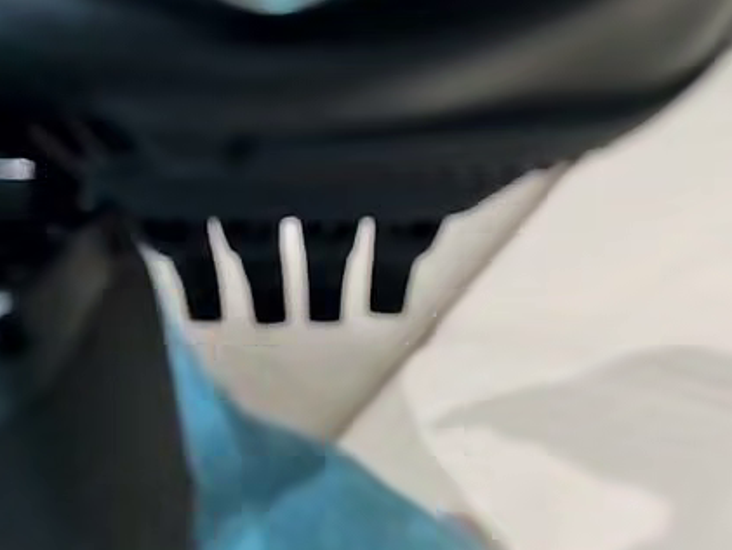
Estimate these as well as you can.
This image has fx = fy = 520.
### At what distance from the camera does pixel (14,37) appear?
That's 4.9cm.

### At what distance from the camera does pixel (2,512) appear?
That's 6.1cm.

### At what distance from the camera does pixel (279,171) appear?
That's 6.5cm.

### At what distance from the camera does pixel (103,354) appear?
That's 6.8cm.

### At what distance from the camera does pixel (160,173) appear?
That's 6.3cm.

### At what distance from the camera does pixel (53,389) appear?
That's 6.2cm.

